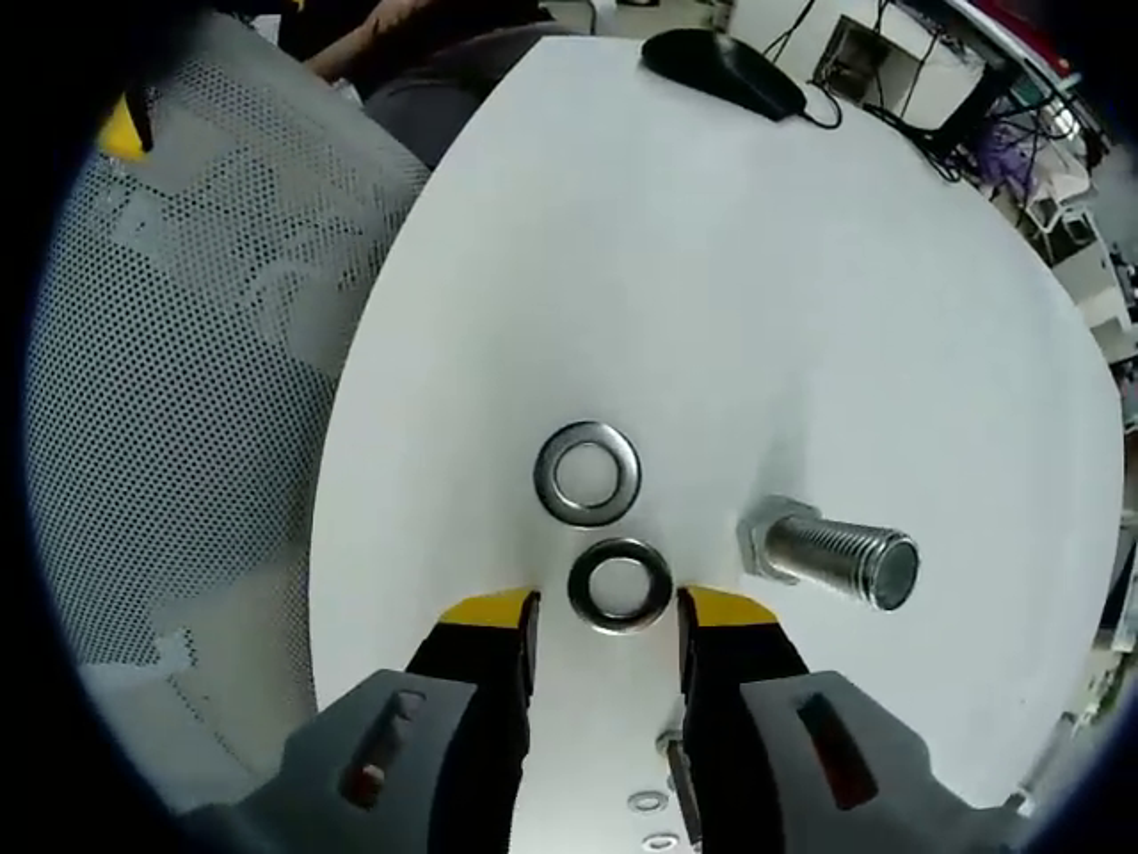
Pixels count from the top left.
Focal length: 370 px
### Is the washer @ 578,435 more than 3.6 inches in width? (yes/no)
No.

